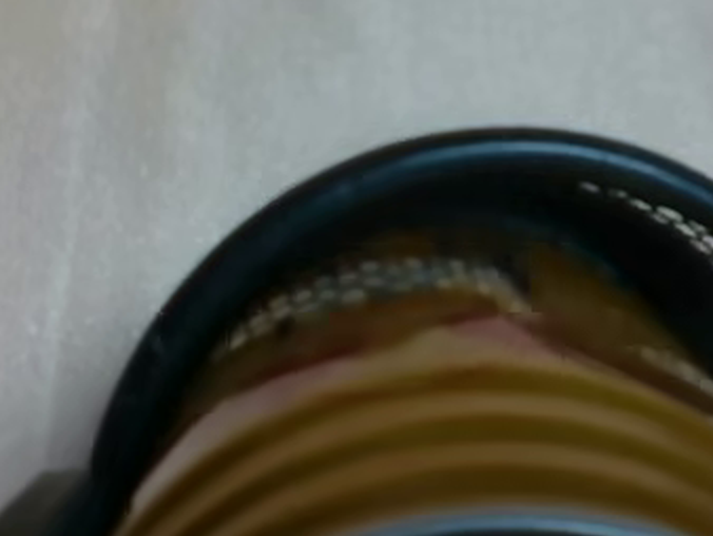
Point (x=536, y=15) — depth, in cm? Number only. 22.6
How far from the camera would you say point (x=193, y=159) is, in cm? Number only. 22.4
14 cm: is point (x=114, y=279) farther than that from the camera? yes
Check: point (x=89, y=112) nearer than 12 cm to camera? no
How far apart, point to point, are point (x=482, y=72) and point (x=193, y=159), in cm? Number only. 5.3
Tell me how far into the scene point (x=697, y=41) sits, measured from the camera. (Unit: cm) Number only. 22.8
Say the depth of point (x=482, y=72). (Unit: cm) Number only. 22.6
Estimate depth: point (x=95, y=271). (Unit: cm) Number only. 22.5
